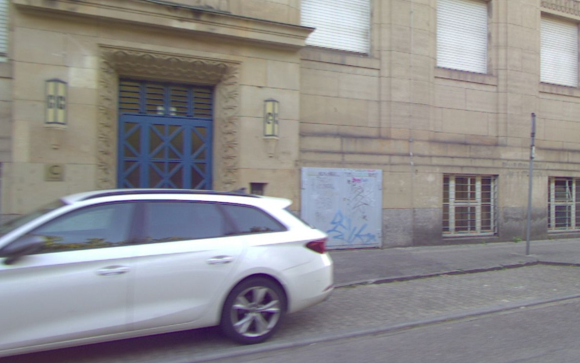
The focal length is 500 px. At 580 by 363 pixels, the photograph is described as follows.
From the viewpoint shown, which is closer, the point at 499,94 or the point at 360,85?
the point at 360,85

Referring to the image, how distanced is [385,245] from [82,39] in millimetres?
6571

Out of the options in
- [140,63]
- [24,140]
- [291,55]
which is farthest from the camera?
[291,55]

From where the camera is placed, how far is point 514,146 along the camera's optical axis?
11.8 metres

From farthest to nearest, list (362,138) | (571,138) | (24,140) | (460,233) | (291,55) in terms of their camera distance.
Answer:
(571,138), (460,233), (362,138), (291,55), (24,140)

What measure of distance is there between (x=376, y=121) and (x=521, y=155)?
420cm

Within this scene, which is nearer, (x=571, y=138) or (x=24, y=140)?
(x=24, y=140)

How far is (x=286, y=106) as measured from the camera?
9.48m

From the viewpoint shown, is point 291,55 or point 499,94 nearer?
point 291,55

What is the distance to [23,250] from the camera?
420cm

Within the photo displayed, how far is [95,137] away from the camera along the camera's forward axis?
27.4ft

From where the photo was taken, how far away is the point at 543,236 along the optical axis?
39.5ft

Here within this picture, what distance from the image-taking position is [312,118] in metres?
10.0

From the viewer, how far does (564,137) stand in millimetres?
12694

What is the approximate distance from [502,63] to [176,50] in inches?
306

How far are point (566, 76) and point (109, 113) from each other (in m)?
11.6

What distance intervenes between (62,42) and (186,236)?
4.92m

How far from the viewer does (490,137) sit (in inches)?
462

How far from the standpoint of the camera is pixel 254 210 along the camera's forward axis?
5227 millimetres

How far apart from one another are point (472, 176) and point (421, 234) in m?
2.02

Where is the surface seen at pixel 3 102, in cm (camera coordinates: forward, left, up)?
(811, 432, 115)

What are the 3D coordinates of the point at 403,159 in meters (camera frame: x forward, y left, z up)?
(10.58, -2.47, 0.45)

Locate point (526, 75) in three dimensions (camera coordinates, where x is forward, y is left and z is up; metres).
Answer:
(12.00, -5.98, 2.58)
